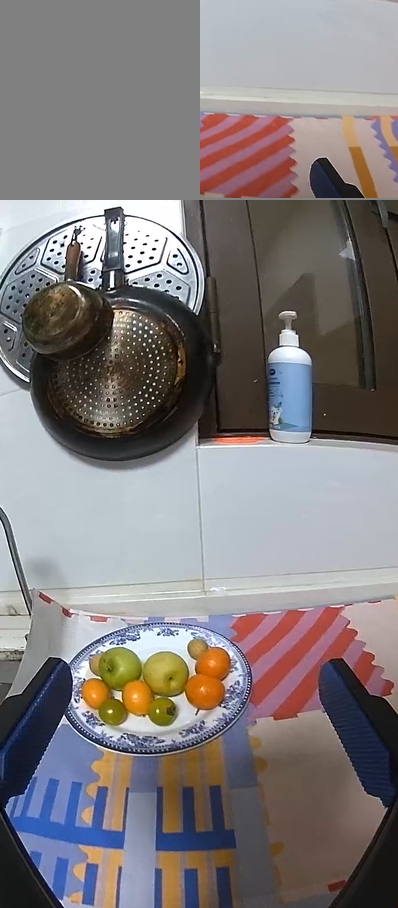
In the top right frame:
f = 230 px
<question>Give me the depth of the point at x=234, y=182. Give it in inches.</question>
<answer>12.5</answer>
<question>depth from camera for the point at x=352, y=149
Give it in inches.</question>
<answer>16.4</answer>
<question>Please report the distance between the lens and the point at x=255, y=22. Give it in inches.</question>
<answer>15.2</answer>
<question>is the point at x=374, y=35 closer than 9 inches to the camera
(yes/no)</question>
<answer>No</answer>
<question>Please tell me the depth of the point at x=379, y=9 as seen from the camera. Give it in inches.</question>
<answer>15.4</answer>
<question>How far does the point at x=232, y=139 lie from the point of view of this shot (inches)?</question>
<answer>15.8</answer>
